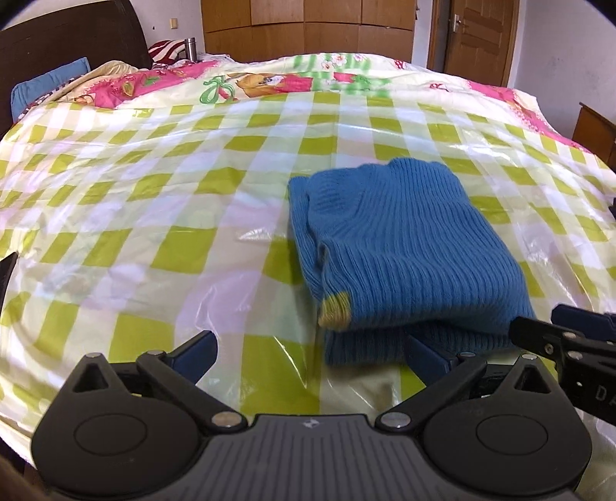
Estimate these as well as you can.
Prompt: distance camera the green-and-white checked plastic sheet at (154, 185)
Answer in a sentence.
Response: Measured from the camera, the green-and-white checked plastic sheet at (154, 185) is 33.7cm away.

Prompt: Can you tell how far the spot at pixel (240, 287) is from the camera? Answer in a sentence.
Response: The distance from the camera to the spot at pixel (240, 287) is 22.3cm.

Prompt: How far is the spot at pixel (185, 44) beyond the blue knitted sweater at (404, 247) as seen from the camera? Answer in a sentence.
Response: Depth-wise, the spot at pixel (185, 44) exceeds the blue knitted sweater at (404, 247) by 95.6cm.

